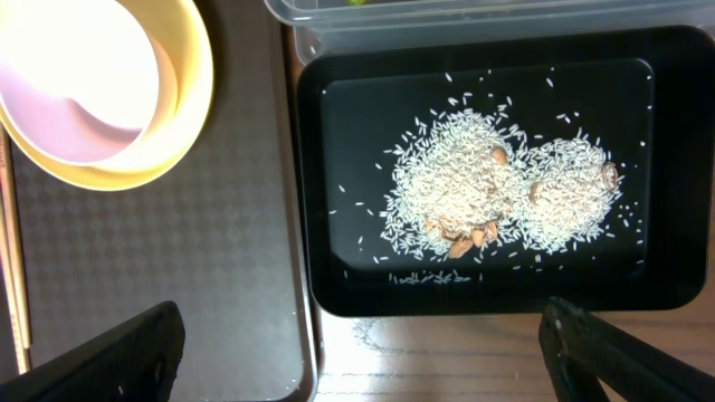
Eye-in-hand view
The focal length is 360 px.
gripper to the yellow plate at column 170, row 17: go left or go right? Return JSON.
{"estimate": "left"}
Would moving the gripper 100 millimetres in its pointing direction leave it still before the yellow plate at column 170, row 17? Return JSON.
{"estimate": true}
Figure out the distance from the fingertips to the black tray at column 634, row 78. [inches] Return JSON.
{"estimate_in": 12}
